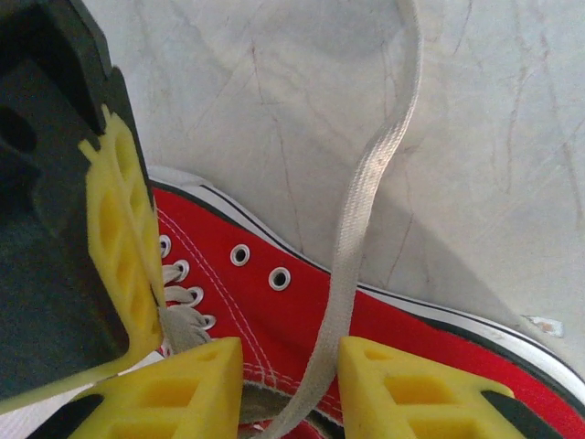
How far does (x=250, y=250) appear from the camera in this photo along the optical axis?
132mm

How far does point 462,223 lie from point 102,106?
11.5cm

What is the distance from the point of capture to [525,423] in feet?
0.180

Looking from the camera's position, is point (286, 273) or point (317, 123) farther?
point (317, 123)

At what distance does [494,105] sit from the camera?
0.385 ft

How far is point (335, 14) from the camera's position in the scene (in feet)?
0.477

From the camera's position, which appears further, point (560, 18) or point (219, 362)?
point (560, 18)

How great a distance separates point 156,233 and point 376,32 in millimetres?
110

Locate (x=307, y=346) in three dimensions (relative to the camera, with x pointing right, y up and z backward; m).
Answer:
(0.006, -0.037, -0.105)

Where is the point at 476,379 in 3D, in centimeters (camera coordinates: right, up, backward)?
(3.6, -3.0, -6.8)

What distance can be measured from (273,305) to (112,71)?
3.16 inches

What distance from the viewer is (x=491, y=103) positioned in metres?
0.118

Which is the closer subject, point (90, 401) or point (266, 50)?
point (90, 401)

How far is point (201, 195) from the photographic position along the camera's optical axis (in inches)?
6.28

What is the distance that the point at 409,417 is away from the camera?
0.190 ft

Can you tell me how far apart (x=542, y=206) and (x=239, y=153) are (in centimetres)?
12.6

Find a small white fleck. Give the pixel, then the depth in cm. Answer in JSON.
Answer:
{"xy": [546, 325], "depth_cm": 11.4}

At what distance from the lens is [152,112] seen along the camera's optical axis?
0.692 feet
